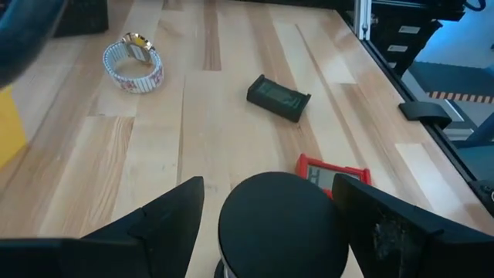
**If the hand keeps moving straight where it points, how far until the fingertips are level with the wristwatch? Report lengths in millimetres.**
approx. 194 millimetres

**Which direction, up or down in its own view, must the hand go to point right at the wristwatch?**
up

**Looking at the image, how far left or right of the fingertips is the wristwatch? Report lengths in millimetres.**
left 136 millimetres

